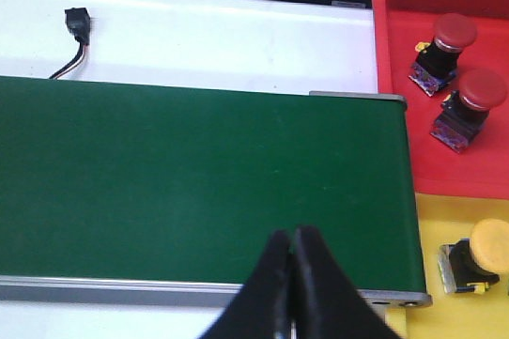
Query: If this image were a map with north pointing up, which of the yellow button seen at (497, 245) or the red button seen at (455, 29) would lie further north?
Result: the red button
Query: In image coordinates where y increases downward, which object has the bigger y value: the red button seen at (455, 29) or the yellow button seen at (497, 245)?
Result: the yellow button
